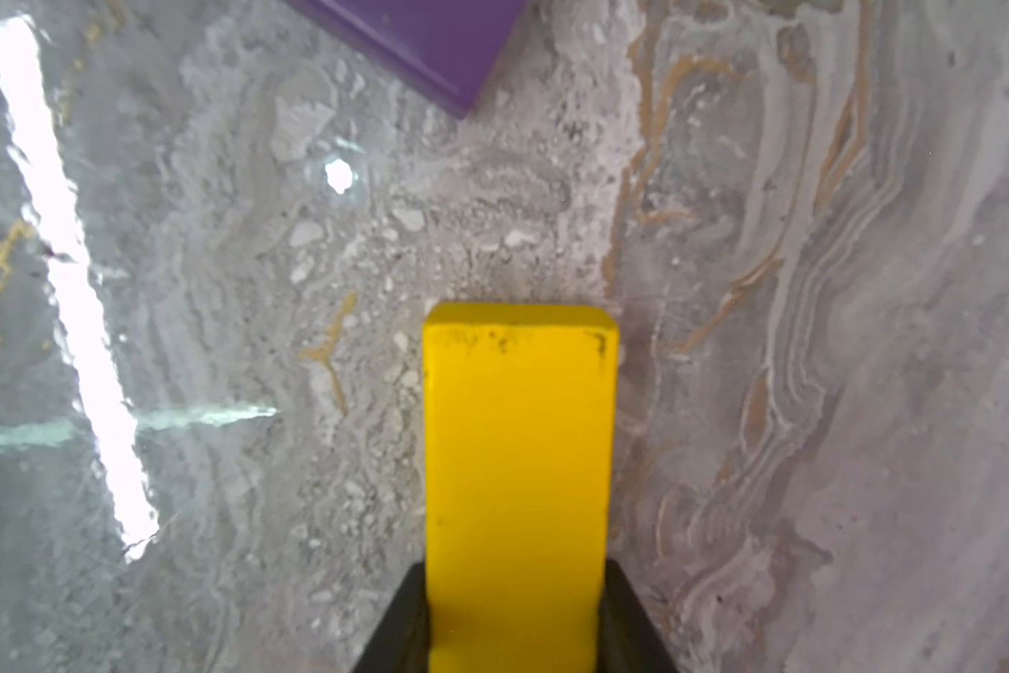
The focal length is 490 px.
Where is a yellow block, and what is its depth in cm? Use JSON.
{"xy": [519, 364], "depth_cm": 7.3}
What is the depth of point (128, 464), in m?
0.084
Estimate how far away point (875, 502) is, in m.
0.111
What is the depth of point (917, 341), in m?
0.104
